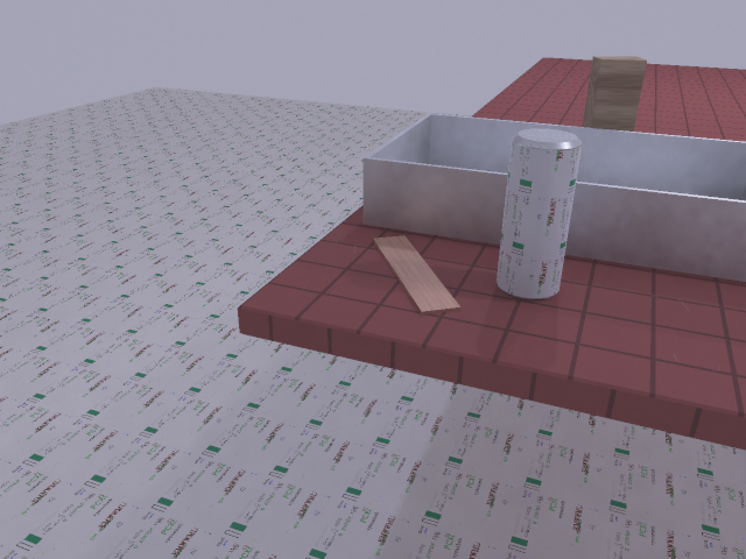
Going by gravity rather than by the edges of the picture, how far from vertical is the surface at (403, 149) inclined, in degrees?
0°
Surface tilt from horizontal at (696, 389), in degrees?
0°
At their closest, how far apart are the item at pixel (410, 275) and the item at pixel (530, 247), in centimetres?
4.4 cm
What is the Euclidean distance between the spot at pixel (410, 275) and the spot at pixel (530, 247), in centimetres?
11.2 cm
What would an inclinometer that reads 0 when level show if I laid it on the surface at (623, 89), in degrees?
90°
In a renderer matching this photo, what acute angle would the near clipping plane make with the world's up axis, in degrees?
26°
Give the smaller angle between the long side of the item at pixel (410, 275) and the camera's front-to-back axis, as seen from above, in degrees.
15°
